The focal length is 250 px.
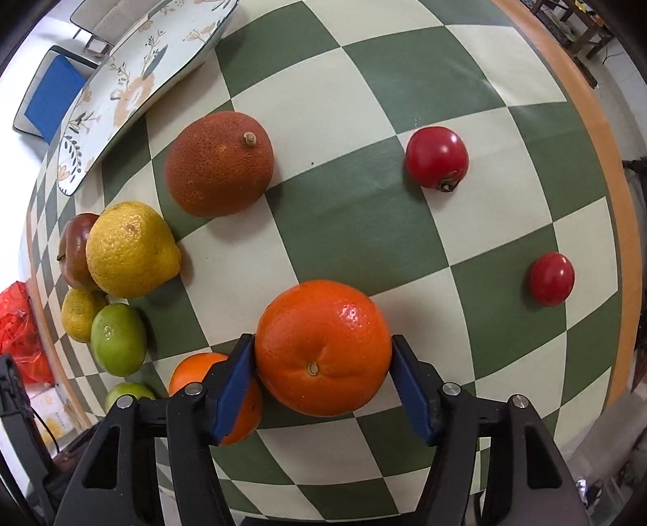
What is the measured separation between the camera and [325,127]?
12.6cm

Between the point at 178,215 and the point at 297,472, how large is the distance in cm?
22.2

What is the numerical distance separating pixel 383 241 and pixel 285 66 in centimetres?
12.9

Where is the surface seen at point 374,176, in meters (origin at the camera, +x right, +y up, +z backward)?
(0.026, 0.045, -0.125)

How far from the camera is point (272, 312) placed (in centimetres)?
10.1

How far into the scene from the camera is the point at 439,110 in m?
0.113

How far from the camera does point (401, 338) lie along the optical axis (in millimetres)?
105

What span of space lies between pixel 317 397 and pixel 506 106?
0.622 feet

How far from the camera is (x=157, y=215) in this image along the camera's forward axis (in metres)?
0.130

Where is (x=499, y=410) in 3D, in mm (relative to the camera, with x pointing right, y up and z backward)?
(60, -49, -58)

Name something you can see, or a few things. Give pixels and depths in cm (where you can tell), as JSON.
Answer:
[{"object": "long patterned platter", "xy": [131, 90]}, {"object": "blue chair", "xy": [50, 94]}, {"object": "red bag", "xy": [17, 323]}, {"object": "large orange", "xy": [323, 348], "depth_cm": 8.8}]

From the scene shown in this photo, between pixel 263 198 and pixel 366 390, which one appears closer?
pixel 366 390

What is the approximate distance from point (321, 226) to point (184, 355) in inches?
5.53

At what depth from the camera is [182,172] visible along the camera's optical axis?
95mm

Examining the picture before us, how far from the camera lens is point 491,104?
0.104 meters

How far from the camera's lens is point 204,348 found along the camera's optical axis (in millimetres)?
157

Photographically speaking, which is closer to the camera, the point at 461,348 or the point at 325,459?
the point at 461,348

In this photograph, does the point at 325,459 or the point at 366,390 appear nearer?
the point at 366,390
